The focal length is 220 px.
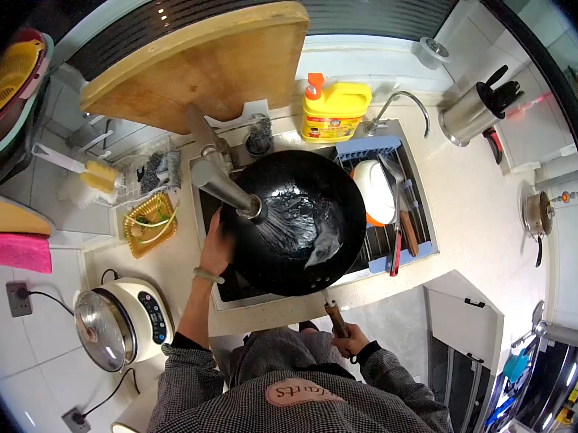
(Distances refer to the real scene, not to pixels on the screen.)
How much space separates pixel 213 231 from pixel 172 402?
326mm

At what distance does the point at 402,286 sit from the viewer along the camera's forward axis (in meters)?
0.561

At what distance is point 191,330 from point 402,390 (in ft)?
1.475

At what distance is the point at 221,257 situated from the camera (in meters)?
0.427

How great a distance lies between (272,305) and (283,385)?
27.7 centimetres

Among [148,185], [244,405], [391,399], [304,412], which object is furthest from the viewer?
[148,185]

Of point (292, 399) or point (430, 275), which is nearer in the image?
point (292, 399)

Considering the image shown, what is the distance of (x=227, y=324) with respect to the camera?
1.774ft

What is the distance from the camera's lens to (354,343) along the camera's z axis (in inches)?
17.51

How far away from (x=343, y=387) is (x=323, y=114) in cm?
54.3

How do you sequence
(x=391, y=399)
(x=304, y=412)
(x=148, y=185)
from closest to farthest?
(x=304, y=412) < (x=391, y=399) < (x=148, y=185)

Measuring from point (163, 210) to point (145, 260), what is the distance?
0.517 ft

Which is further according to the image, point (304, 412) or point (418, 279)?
point (418, 279)

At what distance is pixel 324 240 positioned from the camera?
555 millimetres

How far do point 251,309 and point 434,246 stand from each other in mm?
561

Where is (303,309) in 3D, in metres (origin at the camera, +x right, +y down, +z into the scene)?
(0.036, 0.244, 0.545)

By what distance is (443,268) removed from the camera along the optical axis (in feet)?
1.820

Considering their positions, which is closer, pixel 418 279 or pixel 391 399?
pixel 391 399

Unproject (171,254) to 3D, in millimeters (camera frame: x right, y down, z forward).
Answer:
(-329, 102, 553)

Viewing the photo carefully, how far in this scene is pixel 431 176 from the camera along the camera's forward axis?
1.939 ft

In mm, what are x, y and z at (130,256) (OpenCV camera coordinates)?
(-489, 114, 547)

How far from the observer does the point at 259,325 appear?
0.544 m

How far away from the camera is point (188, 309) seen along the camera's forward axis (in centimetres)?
36.1
